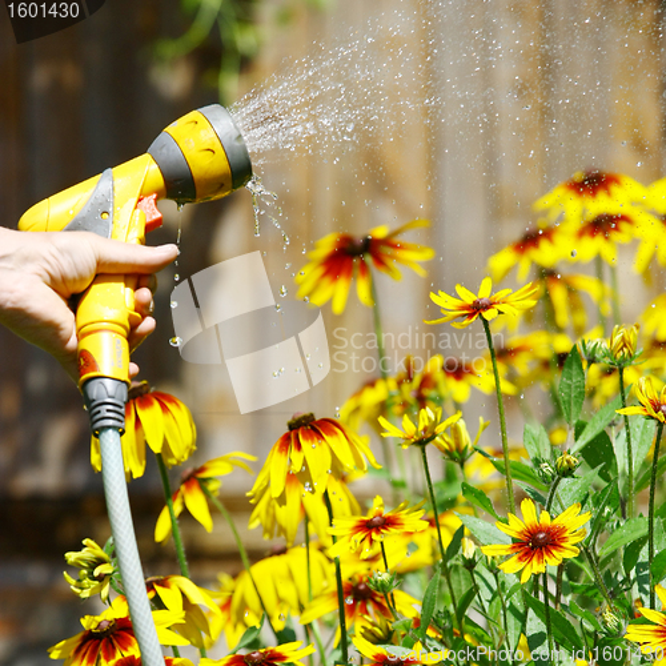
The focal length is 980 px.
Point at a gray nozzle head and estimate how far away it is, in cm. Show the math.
Location: (229, 143)
Edges: (213, 104), (247, 181)
Apparent span = √((247 − 213)² + (181 − 104)²) = 84 px
Real span ≈ 5.7 cm
Depth = focal length × real span ÷ apparent span = 980 × 5.7 ÷ 84 = 66.5 cm
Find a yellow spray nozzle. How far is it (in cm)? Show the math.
Location: (133, 213)
Edges: (80, 384), (213, 104)
Apparent span = √((213 − 80)² + (384 − 104)²) = 310 px
Real span ≈ 21.1 cm
Depth = focal length × real span ÷ apparent span = 980 × 21.1 ÷ 310 = 66.7 cm
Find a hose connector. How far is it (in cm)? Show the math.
Location: (105, 404)
Edges: (100, 377), (109, 426)
Apparent span = √((109 − 100)² + (426 − 377)²) = 50 px
Real span ≈ 3.1 cm
Depth = focal length × real span ÷ apparent span = 980 × 3.1 ÷ 50 = 60.8 cm
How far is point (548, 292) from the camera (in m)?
0.852
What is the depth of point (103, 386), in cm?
60.3
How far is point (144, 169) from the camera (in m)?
0.677
